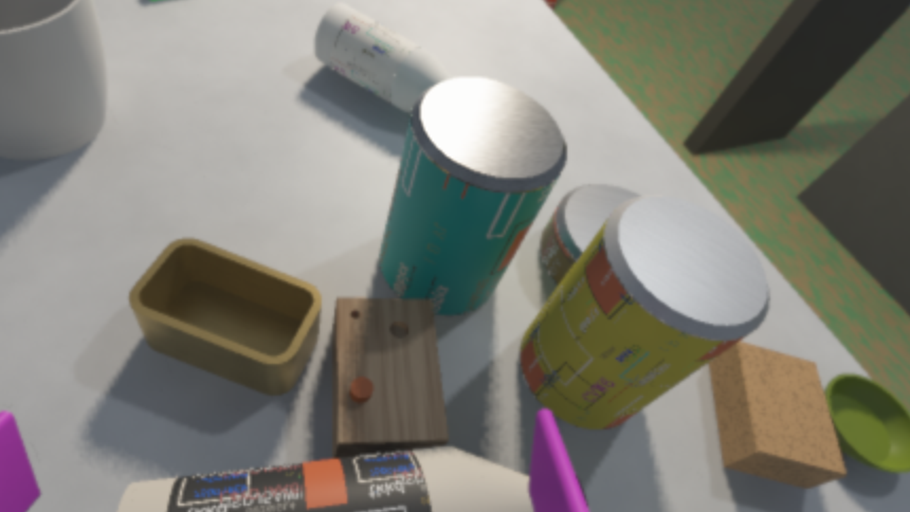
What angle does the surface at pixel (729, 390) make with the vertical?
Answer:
0 degrees
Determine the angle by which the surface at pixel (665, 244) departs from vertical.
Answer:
90 degrees
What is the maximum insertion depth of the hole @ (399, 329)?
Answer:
0.005 m
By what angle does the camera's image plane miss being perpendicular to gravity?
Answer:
40 degrees
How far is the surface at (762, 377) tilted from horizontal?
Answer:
0 degrees
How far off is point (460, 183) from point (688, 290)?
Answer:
0.100 m
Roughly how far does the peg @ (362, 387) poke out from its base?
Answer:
0.006 m
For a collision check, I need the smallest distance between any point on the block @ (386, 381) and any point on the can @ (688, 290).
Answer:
0.054 m
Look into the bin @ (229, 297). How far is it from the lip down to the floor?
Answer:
0.032 m
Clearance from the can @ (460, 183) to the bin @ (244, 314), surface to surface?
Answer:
0.048 m
